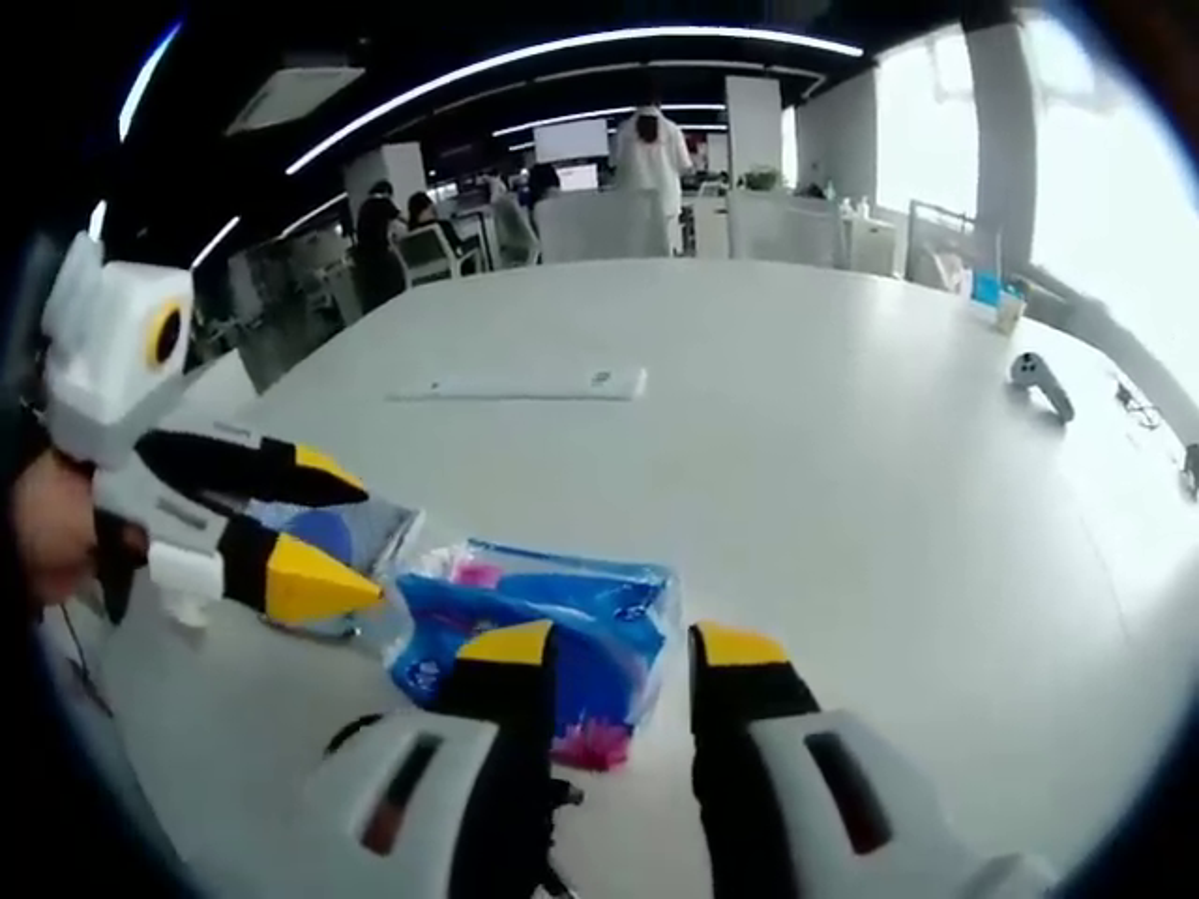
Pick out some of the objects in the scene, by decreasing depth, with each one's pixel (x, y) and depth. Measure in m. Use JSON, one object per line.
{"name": "office chair", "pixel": [334, 280], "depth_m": 2.994}
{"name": "office chair", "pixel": [518, 242], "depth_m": 2.465}
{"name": "office chair", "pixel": [426, 255], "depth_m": 2.241}
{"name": "office chair", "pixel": [572, 225], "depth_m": 1.166}
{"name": "office chair", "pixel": [761, 225], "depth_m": 1.103}
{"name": "blue plastic package", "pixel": [615, 620], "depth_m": 0.165}

